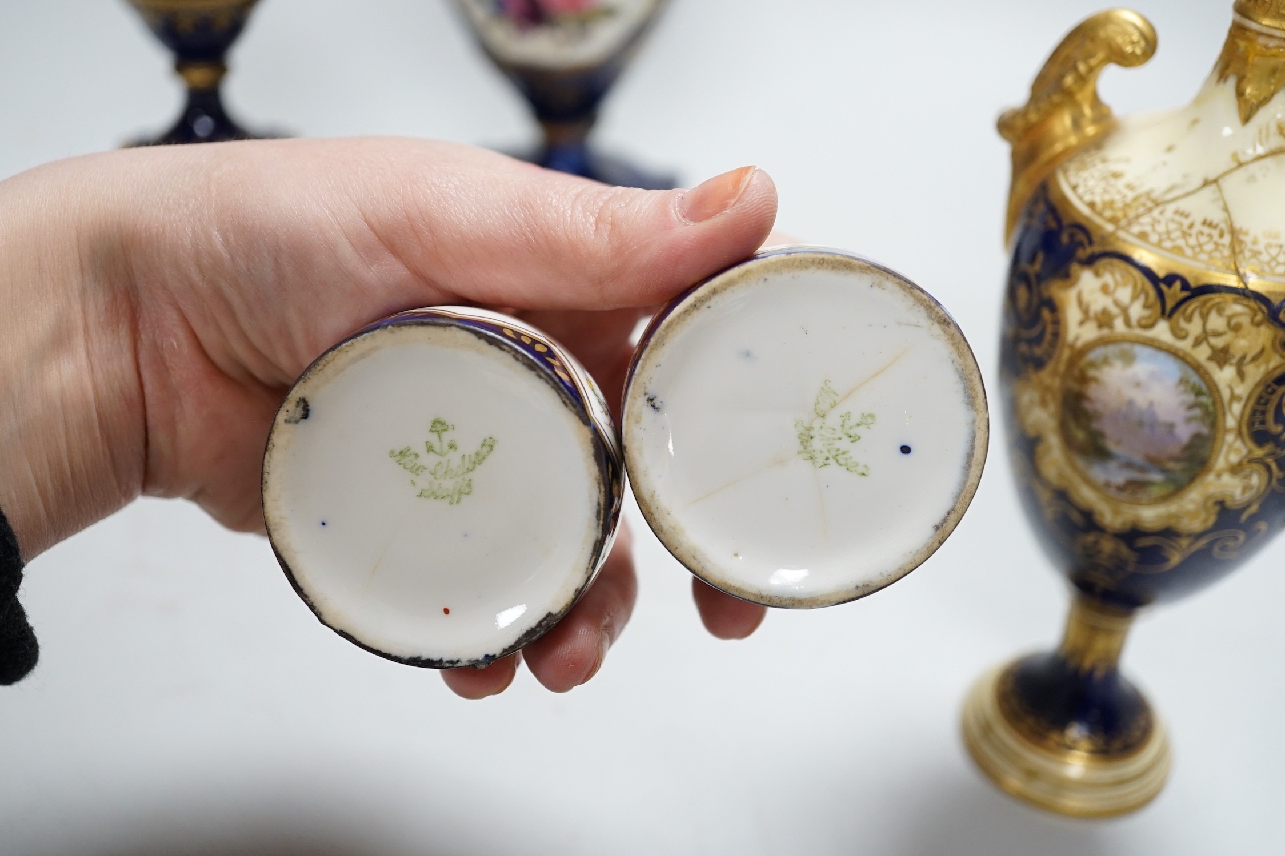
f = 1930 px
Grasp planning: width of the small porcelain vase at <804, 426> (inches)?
approx. 2.5 inches
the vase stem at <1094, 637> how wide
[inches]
approx. 0.7 inches
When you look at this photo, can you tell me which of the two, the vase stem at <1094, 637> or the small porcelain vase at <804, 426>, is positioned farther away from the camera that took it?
the vase stem
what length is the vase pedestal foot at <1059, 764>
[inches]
approx. 1.8 inches
